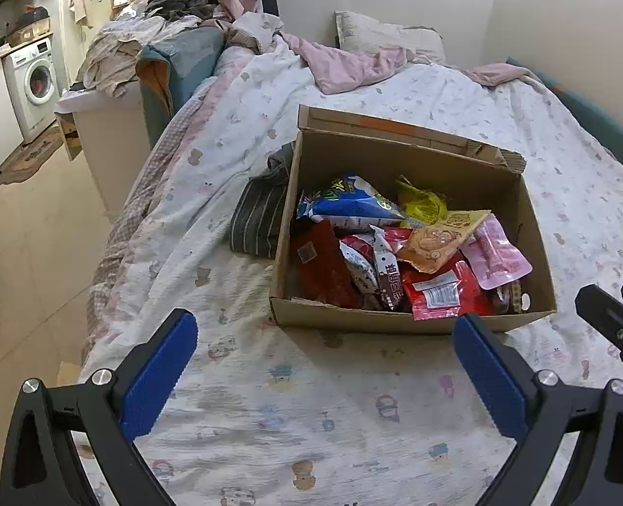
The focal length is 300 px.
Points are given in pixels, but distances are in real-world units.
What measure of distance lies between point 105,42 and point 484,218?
0.943m

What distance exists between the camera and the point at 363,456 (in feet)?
0.694

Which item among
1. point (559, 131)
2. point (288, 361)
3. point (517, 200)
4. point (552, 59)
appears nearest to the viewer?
point (288, 361)

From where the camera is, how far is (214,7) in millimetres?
677

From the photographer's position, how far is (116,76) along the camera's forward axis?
0.548 m

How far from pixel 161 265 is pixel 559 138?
1176 millimetres

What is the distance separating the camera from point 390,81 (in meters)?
0.797

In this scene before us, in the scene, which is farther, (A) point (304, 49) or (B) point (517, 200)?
(A) point (304, 49)

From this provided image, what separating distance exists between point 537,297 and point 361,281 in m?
0.204

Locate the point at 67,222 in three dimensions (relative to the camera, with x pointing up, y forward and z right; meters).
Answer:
(0.105, 1.018, -1.098)

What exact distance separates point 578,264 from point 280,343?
487 mm

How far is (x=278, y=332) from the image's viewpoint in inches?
11.40

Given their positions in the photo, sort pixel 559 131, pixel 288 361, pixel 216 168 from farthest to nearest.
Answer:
pixel 559 131
pixel 216 168
pixel 288 361

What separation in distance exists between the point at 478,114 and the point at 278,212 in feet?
2.413

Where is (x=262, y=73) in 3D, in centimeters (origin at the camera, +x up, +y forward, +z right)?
(39.1, 57.1, -11.1)

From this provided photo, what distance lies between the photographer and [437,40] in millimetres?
1264

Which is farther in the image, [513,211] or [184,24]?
[184,24]

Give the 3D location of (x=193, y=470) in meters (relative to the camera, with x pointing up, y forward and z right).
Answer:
(-0.185, 0.190, -0.100)

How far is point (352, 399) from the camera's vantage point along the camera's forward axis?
0.818 ft

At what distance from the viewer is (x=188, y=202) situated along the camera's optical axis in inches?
15.29

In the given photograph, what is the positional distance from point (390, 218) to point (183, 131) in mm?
368

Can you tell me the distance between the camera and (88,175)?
1.215 m

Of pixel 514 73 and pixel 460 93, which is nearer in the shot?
pixel 460 93
